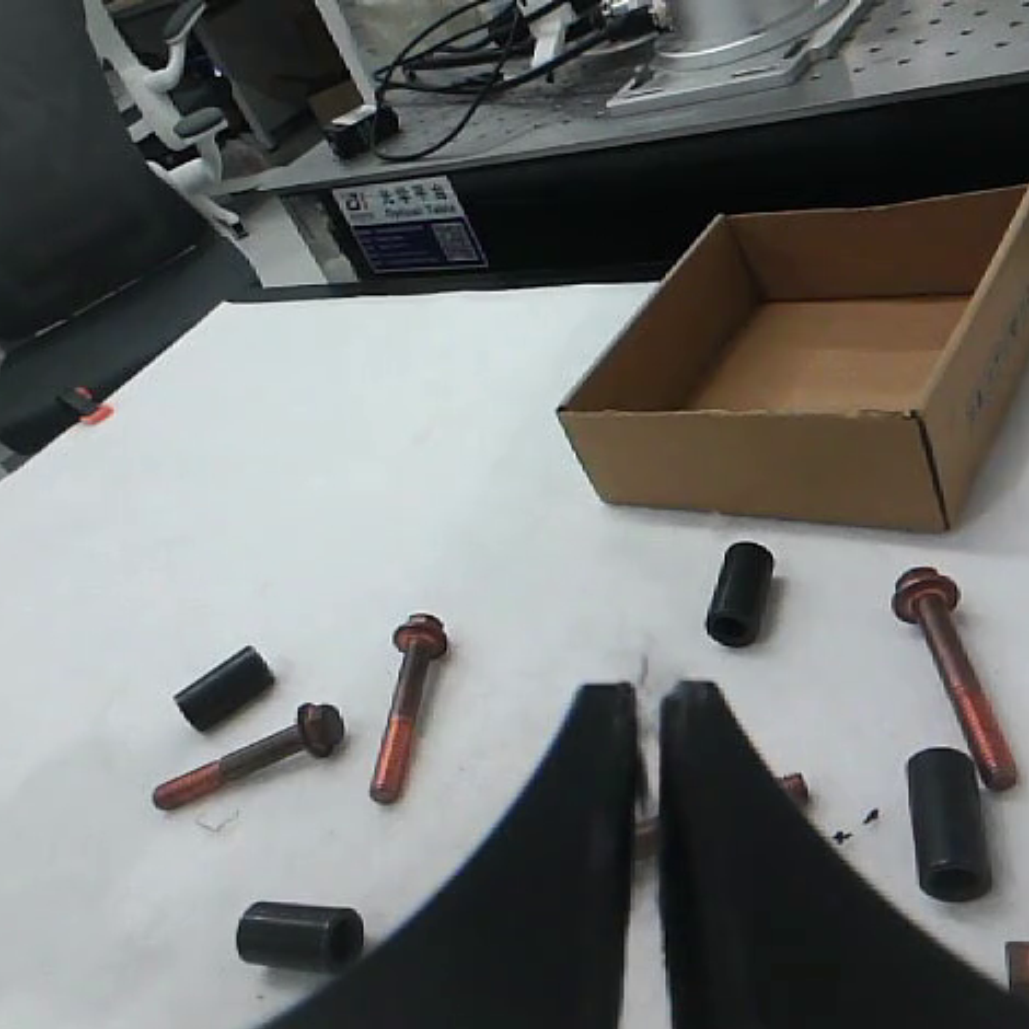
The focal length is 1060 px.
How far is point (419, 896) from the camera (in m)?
0.317
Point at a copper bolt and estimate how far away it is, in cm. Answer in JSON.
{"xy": [423, 644], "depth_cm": 39.5}
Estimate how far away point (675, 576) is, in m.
0.393
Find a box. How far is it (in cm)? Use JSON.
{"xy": [817, 371], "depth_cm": 46.4}
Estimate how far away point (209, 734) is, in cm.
41.0
